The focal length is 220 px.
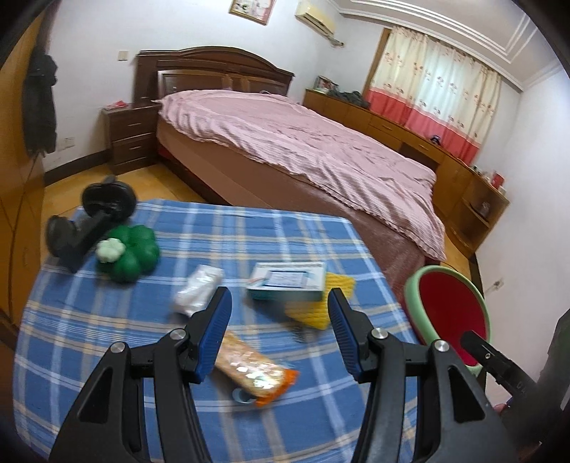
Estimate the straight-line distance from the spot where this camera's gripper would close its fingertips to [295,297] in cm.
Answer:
11.3

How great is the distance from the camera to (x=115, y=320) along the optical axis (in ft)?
0.582

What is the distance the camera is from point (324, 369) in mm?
205

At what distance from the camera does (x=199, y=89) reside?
1587 millimetres

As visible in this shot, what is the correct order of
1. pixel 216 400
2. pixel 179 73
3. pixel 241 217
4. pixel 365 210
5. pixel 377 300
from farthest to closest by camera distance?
pixel 179 73 → pixel 365 210 → pixel 241 217 → pixel 377 300 → pixel 216 400

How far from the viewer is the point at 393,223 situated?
2.282ft

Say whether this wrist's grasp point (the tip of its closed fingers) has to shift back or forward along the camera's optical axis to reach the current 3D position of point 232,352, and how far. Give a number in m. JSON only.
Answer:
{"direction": "forward", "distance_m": 0.050}

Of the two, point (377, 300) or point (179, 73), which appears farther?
point (179, 73)

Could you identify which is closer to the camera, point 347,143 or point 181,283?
point 181,283

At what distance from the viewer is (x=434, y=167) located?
225.8 cm

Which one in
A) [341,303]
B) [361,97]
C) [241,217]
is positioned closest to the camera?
[341,303]

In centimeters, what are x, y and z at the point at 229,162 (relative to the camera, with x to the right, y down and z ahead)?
(-25.6, -35.8, 100.7)

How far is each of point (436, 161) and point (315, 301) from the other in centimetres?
296.7

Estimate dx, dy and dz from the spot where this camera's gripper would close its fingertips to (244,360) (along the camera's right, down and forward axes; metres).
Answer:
(-0.034, 0.079, 0.044)

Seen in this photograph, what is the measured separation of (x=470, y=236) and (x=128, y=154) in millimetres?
3371

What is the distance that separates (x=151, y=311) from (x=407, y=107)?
3419 millimetres

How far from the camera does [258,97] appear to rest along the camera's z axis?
1.875 metres

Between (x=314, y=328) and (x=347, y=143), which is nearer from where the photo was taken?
(x=314, y=328)

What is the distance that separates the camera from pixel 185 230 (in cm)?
31.4

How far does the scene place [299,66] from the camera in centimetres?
248.0

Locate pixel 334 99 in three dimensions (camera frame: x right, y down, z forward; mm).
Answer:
(775, -2023, 2730)

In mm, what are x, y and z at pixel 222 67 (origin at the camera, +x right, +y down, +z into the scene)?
(-606, -1707, 1668)

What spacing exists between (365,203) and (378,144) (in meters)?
1.424

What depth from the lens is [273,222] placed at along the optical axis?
1.268ft

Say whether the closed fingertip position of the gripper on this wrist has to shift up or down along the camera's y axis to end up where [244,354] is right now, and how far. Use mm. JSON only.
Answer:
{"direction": "down", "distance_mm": 75}

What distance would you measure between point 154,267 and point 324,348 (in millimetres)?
231

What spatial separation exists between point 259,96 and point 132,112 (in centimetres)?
127.2
